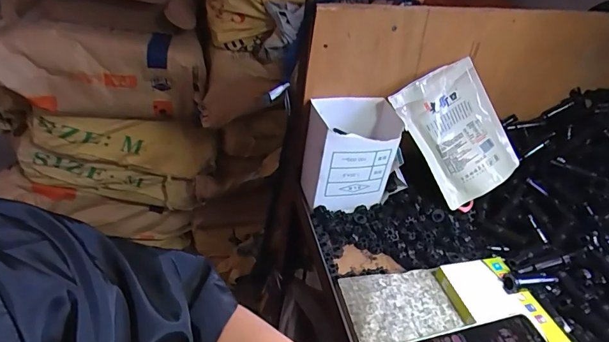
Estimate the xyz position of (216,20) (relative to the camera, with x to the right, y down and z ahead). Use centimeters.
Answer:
(-22.2, -37.8, 102.1)

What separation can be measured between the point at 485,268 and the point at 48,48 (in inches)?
38.48

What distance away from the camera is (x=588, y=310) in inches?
19.63

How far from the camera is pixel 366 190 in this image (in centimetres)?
62.8

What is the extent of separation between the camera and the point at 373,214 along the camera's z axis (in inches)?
25.01

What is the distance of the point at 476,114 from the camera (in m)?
0.64

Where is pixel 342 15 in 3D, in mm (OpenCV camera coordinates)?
(50, -205, 537)

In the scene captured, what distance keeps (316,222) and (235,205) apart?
2.263 ft

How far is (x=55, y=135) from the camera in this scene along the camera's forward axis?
101.7 cm

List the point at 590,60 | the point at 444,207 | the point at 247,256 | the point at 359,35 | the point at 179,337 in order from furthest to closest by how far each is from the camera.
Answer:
the point at 247,256 → the point at 590,60 → the point at 444,207 → the point at 359,35 → the point at 179,337

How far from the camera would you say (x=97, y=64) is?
0.93 m

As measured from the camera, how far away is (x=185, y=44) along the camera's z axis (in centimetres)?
101.7

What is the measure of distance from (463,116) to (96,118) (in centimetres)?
85.4

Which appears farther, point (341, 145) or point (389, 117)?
point (389, 117)

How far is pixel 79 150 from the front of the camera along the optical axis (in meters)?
1.05

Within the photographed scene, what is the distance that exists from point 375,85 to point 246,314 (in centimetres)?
41.8

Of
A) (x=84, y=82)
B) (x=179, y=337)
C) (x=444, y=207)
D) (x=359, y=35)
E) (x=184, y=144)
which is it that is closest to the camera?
(x=179, y=337)

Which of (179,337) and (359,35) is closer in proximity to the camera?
(179,337)

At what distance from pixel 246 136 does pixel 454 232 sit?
0.66m

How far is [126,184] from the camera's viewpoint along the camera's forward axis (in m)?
1.16

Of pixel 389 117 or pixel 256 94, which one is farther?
pixel 256 94

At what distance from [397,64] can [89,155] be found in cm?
84.2

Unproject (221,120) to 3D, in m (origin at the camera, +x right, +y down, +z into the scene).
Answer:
(-0.204, -0.124, 0.997)
